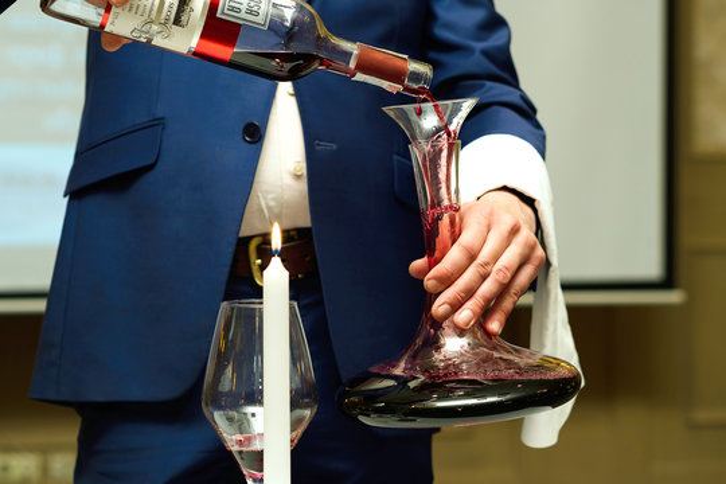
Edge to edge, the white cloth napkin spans 0.11m.
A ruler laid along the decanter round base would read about 0.19m.
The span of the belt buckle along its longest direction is 0.05m.
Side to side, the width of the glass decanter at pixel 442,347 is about 0.19m.
